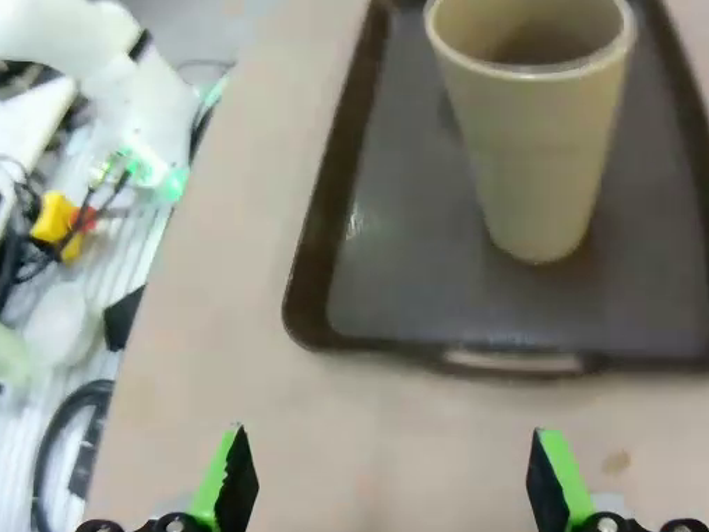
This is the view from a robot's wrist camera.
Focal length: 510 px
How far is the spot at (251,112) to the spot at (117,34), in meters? 0.235 m
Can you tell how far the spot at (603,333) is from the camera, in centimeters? 26.4 cm
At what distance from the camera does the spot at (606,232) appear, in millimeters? 293 mm
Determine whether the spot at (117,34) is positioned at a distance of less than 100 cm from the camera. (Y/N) Y
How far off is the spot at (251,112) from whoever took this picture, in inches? 18.4 in
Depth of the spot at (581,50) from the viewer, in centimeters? 21.7 cm
